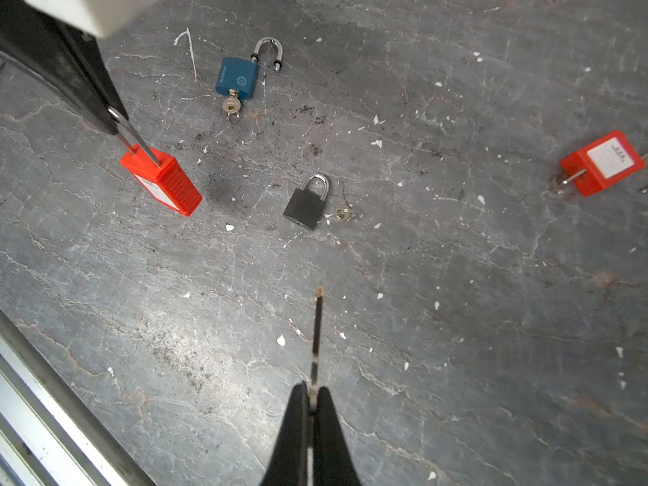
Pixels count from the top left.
The answer for where the blue padlock at column 236, row 79 is vertically in the image relative to the black padlock at column 304, row 209 is up.
the on-screen vertical direction for getting the blue padlock at column 236, row 79 to the red padlock at column 150, row 164 is down
Pushing the blue padlock at column 236, row 79 to the red padlock at column 150, row 164 moves it, in depth from the camera, closer
the way the red padlock at column 150, row 164 has to move sideways to be horizontally centred in the shot: right.
Moving the black padlock at column 304, row 209 over to the red padlock at column 150, row 164 requires a horizontal shift in the frame to the left.
